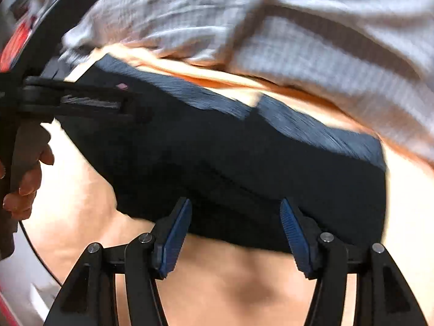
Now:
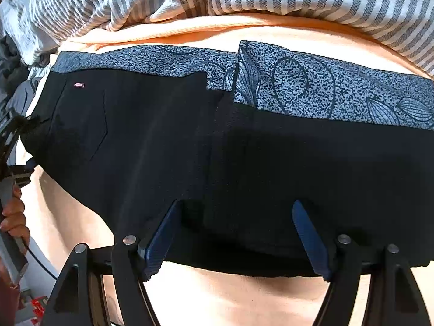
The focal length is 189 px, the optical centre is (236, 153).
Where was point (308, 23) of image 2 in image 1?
[296, 93]
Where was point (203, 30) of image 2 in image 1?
[222, 82]
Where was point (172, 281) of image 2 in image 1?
hidden
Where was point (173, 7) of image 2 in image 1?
[209, 59]
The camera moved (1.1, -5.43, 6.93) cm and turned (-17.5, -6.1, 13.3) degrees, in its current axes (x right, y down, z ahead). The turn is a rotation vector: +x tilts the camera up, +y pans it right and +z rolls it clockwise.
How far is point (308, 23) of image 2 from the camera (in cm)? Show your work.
In image 1: (296, 93)
Lens distortion: too large to triangulate
Depth by eye ≈ 14.8 cm
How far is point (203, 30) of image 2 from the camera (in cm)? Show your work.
In image 1: (222, 82)
Lens distortion: too large to triangulate
Depth by eye ≈ 17.8 cm
